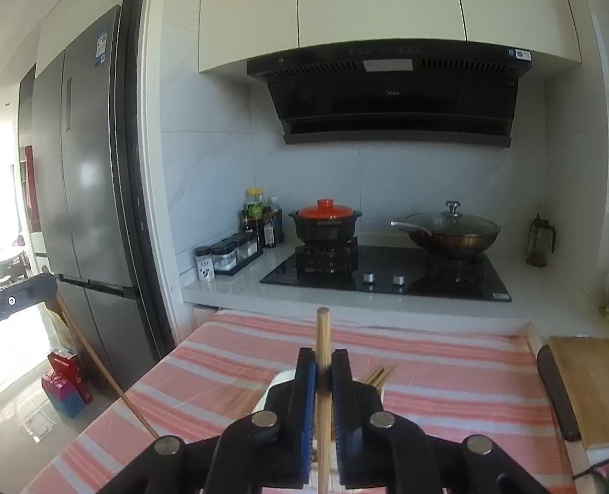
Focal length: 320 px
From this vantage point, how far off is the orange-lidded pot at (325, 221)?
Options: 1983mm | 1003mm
1003mm

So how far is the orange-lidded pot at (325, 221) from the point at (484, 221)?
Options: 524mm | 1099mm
524mm

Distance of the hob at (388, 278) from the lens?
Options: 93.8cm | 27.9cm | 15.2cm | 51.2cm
93.8cm

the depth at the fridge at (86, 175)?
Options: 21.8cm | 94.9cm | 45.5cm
94.9cm

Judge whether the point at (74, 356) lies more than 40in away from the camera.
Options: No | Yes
Yes

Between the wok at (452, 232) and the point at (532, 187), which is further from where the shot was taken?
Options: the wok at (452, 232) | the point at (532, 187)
the point at (532, 187)

